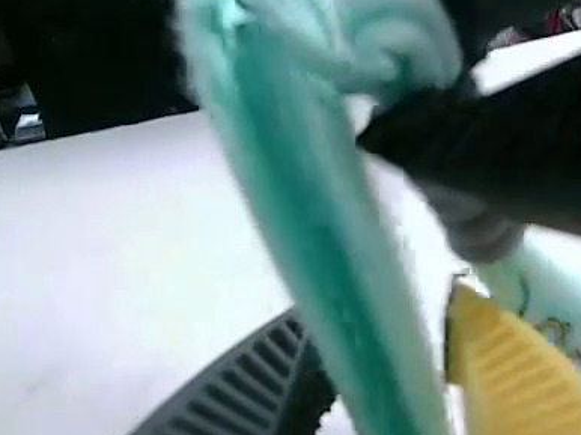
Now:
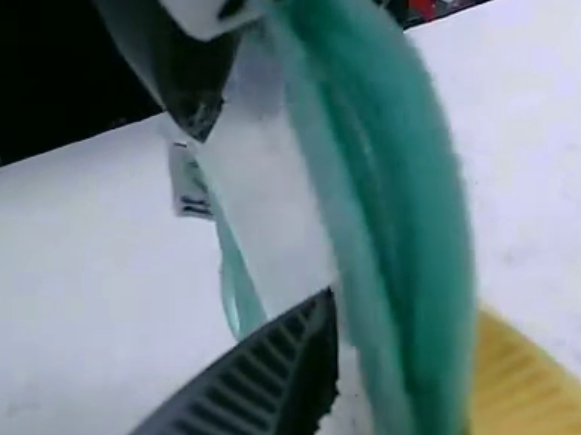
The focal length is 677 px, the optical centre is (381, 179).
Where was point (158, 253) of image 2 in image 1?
[191, 246]
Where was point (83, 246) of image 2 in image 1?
[117, 229]
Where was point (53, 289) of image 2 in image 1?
[82, 270]
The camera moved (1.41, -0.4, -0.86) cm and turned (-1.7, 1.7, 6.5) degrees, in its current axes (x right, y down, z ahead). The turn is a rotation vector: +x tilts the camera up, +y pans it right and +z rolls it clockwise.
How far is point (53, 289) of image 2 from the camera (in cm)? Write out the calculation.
Match in image 1: (82, 270)
Lens distortion: small
Without the rotation = (82, 270) rotated by (1.7, -1.7, -6.5) degrees = (70, 285)
Disparity in x = 70 - 53 = 17 px
Pixels from centre = 70 - 381 = -311 px
Depth = (focal length * move right - pixels from centre * move ahead) / disparity = (677 * 1.41 - (-311) * (-0.86)) / 17 = (954.57 - 267.46) / 17 = 687.11 / 17 = 40.4 cm
